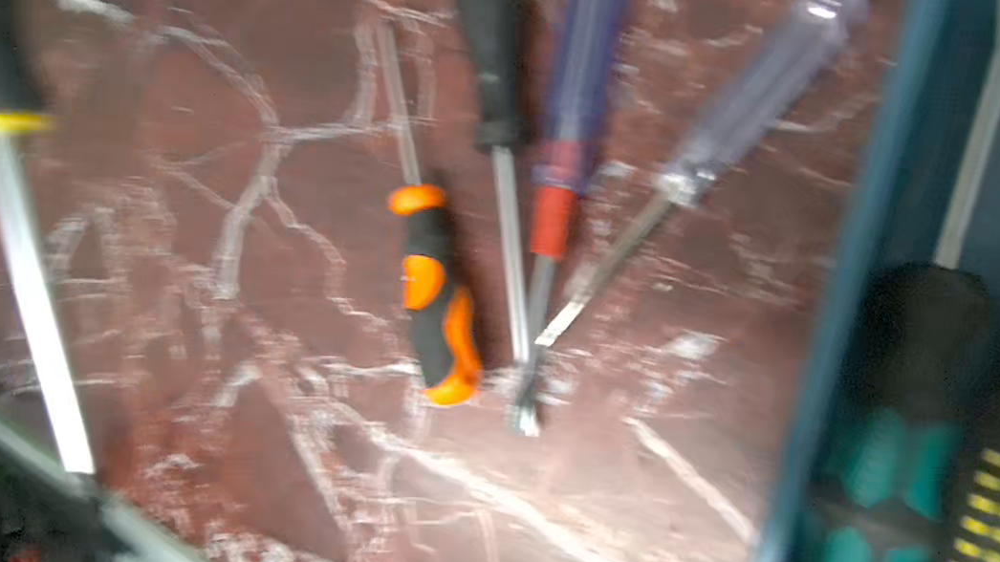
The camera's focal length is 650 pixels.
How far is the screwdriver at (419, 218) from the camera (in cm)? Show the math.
Actual span ≈ 15.3 cm
Endpoints: (378, 30), (460, 402)
Apparent span = √((460 − 378)² + (402 − 30)²) = 381 px
Distance = focal length × actual span ÷ apparent span = 650 × 15.3 ÷ 381 = 26.1 cm
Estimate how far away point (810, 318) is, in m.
0.203
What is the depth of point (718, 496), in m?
0.217
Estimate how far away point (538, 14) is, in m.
0.244
